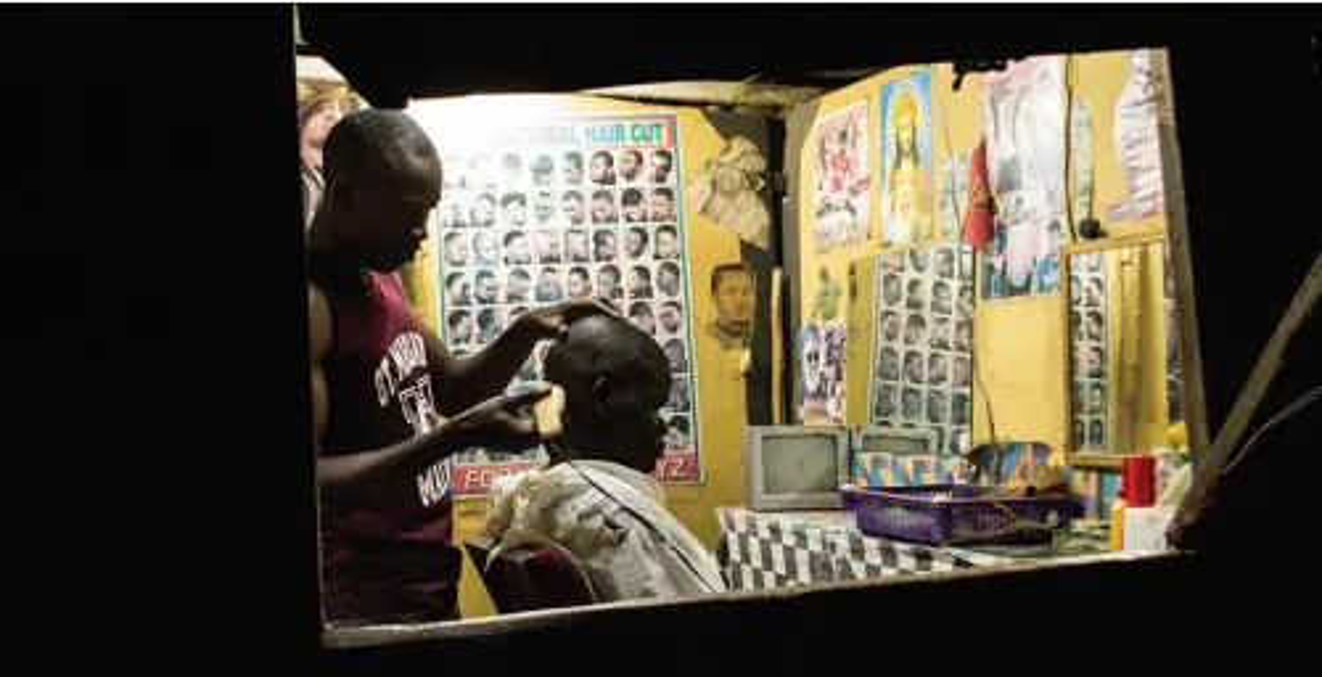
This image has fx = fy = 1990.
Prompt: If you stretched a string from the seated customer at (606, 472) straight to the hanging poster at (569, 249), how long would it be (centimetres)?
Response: About 176.4 cm.

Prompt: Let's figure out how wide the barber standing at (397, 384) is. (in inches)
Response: About 17.8 in.

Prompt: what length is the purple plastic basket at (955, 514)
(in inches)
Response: About 16.5 in.

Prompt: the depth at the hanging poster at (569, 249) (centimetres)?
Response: About 480.0 cm.

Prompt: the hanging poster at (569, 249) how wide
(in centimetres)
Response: About 59.8 cm.

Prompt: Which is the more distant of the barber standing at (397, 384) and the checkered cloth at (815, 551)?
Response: The checkered cloth.

